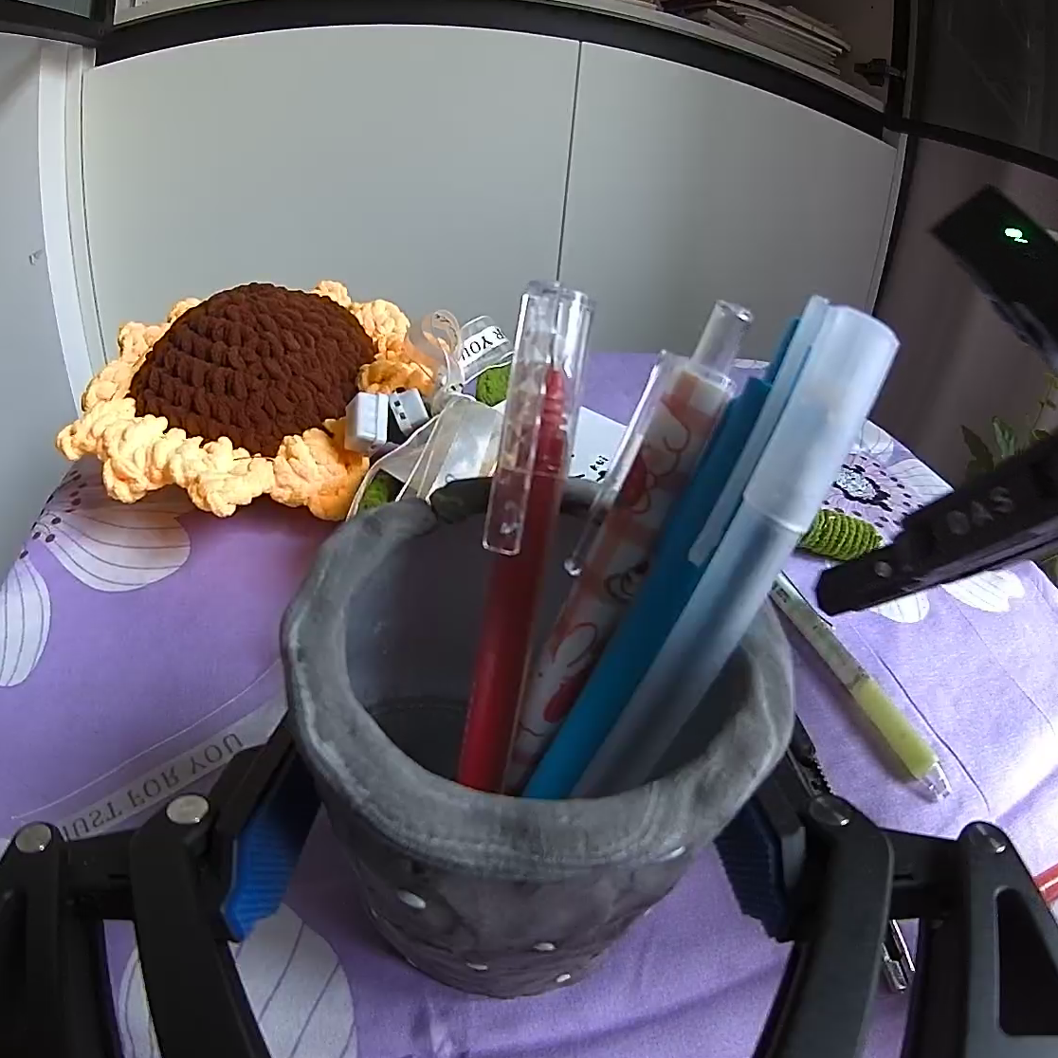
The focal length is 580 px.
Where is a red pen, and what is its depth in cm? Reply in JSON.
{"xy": [548, 337], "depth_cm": 8.8}
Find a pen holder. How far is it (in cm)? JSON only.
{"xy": [505, 897], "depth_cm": 5.7}
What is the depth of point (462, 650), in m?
0.107
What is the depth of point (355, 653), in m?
0.082
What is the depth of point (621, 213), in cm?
57.4
